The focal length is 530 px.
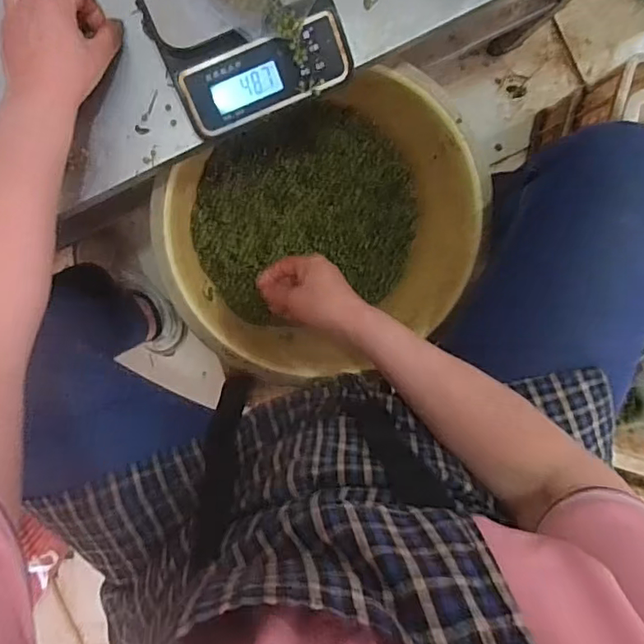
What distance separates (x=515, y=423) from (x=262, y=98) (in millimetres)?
331

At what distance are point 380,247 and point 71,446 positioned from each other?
1.469 feet

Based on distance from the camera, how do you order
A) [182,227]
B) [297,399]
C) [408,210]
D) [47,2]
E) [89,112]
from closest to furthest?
[47,2] → [89,112] → [297,399] → [182,227] → [408,210]

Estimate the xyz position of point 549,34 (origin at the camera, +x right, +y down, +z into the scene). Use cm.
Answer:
(41.0, -52.5, 94.0)

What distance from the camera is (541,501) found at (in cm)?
40.0

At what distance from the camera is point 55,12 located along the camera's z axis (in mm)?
379

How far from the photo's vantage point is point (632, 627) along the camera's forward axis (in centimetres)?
25.5

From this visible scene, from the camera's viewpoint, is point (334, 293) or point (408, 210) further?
point (408, 210)

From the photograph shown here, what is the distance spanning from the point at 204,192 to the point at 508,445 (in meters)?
0.432

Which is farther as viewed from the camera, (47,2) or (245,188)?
(245,188)

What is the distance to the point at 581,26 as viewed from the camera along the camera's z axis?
3.131ft

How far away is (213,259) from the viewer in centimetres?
63.9

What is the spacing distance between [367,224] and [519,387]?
312mm

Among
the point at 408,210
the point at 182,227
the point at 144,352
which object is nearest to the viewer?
the point at 182,227

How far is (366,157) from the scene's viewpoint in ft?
2.215

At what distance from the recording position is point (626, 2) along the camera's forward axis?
0.937 m

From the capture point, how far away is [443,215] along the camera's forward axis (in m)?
0.650

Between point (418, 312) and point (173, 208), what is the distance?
1.049 feet

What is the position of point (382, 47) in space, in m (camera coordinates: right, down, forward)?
(0.055, -0.253, 0.465)

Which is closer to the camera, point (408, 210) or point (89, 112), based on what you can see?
point (89, 112)

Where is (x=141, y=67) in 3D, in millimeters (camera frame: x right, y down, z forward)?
(-165, -235, 449)

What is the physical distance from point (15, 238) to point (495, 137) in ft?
2.803

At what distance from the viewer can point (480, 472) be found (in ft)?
1.420
